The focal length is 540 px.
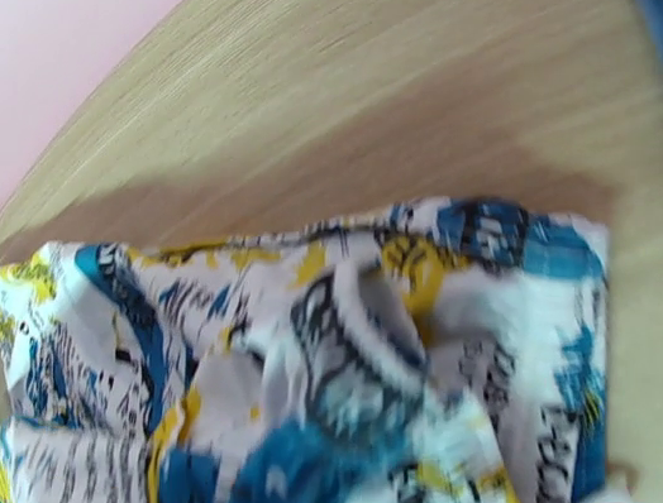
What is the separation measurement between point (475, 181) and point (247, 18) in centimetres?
13.4

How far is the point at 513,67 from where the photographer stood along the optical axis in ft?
0.526

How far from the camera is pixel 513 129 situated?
0.530ft

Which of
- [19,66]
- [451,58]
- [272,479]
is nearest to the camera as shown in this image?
[272,479]

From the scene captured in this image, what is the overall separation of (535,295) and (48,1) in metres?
0.264

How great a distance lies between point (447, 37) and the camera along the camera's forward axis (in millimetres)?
173

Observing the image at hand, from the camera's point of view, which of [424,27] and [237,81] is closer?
[424,27]

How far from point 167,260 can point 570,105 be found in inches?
6.34

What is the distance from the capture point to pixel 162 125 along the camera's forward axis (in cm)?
26.1

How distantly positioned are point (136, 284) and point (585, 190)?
0.183 metres

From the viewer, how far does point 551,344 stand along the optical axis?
14.3 centimetres

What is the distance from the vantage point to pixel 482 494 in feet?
0.438

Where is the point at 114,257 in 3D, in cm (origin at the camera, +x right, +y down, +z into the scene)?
(-10.0, 0.2, 23.0)

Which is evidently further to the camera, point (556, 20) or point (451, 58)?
point (451, 58)

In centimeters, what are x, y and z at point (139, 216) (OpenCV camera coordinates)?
(-10.3, -1.9, 27.3)

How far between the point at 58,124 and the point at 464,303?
32.2cm

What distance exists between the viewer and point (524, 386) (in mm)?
148

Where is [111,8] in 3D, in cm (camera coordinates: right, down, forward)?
(-12.1, -13.2, 24.6)

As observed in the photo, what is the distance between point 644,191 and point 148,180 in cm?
23.1

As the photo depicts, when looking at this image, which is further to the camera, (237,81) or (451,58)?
(237,81)

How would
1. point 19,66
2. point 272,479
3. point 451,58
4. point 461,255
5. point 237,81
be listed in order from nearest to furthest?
point 272,479 < point 461,255 < point 451,58 < point 237,81 < point 19,66

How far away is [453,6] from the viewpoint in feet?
0.561

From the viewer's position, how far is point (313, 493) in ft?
0.350
